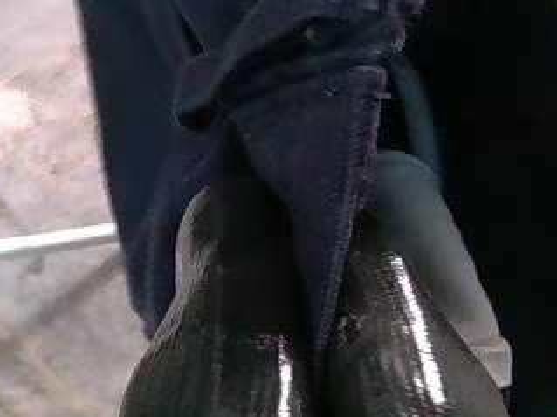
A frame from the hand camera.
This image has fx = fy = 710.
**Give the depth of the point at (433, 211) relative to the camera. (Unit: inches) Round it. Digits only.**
3

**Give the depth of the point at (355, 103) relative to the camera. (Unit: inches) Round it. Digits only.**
3

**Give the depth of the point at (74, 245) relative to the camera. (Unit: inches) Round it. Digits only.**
34

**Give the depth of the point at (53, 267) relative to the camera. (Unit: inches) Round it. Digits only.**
37

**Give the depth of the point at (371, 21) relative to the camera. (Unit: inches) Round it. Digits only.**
3

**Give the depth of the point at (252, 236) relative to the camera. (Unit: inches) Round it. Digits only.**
3

